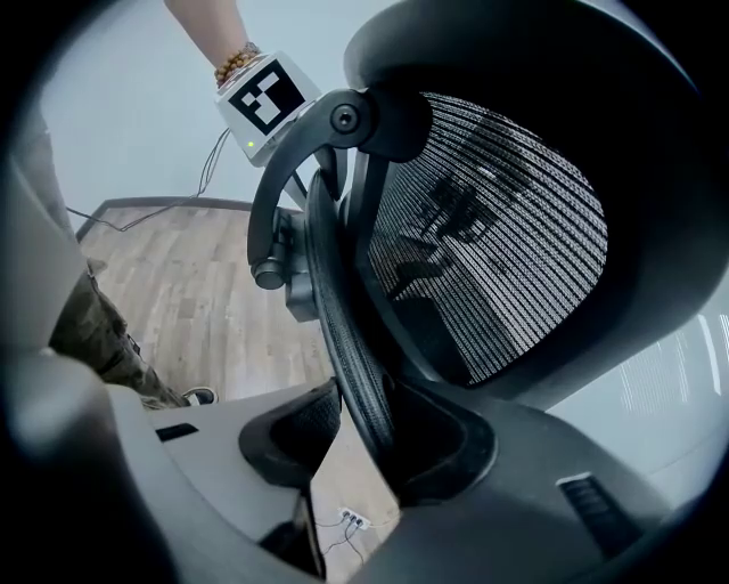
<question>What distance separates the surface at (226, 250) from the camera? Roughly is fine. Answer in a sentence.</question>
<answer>The distance between the lens and the surface at (226, 250) is 1.03 metres.</answer>
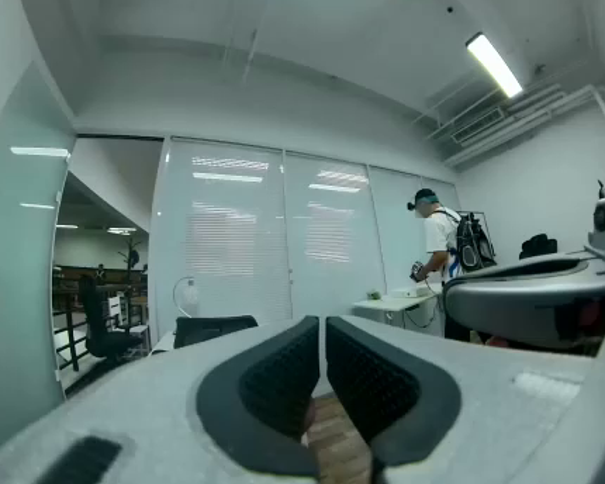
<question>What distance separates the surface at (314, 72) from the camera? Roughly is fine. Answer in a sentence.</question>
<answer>The distance between the lens and the surface at (314, 72) is 2.04 metres.</answer>
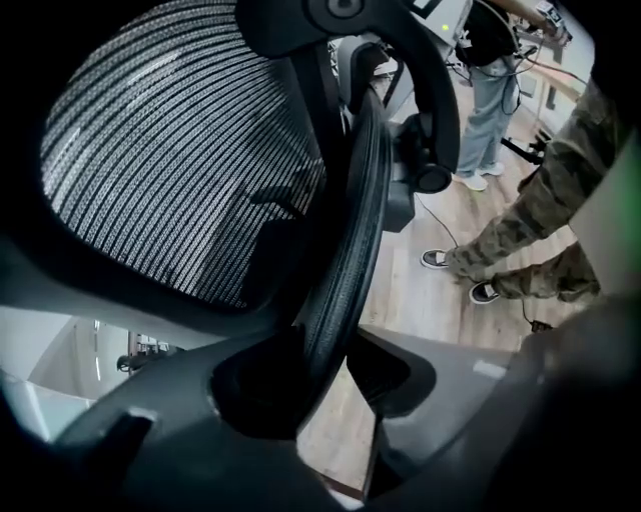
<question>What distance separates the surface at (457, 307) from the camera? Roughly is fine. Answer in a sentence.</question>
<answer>The distance between the lens and the surface at (457, 307) is 0.61 metres.</answer>
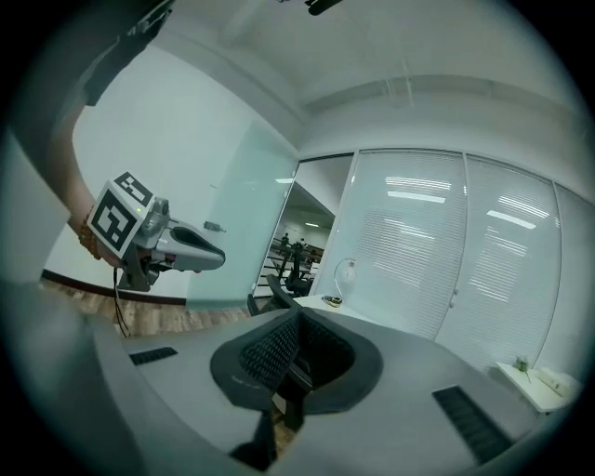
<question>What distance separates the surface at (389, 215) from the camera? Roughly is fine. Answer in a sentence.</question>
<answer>The distance between the lens and the surface at (389, 215) is 1.05 metres.</answer>
